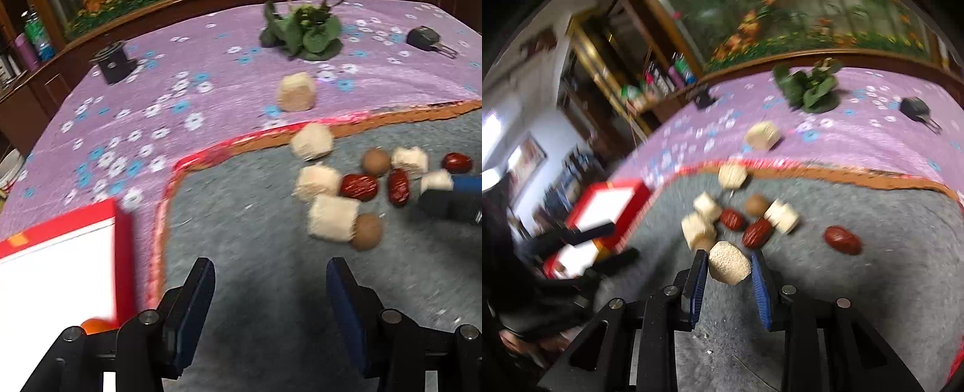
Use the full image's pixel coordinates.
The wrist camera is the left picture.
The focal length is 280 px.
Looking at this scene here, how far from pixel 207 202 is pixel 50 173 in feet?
0.87

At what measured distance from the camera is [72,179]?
29.3 cm

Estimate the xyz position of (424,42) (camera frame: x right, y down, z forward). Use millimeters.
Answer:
(273, -237, 302)

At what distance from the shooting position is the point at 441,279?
0.449 feet

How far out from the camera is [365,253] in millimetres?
163

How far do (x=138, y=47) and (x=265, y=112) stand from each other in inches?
17.48

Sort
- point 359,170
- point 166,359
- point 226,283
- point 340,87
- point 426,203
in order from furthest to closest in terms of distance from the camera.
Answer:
point 340,87, point 359,170, point 226,283, point 426,203, point 166,359

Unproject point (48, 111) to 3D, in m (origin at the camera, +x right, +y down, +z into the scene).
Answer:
(-1.057, -0.445, 1.176)

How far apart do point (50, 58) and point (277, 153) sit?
1.47 meters

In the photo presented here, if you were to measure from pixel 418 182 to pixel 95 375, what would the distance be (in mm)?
230

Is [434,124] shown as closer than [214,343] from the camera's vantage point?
No

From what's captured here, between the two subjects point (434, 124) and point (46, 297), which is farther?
point (434, 124)

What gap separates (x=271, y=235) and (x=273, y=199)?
2.9cm

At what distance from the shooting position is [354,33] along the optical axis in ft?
1.21

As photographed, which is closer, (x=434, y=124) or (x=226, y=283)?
(x=226, y=283)

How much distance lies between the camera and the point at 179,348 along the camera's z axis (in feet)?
0.23

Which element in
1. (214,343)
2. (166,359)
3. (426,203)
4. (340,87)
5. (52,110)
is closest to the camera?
(166,359)

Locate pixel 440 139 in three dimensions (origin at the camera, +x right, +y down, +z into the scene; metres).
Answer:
(0.182, -0.052, 0.200)

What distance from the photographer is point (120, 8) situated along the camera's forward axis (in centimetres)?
99.8

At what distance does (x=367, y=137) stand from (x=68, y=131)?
422 mm

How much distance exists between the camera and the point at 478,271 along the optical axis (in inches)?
5.12

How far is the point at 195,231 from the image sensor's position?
0.20 m

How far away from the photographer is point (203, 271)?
109mm
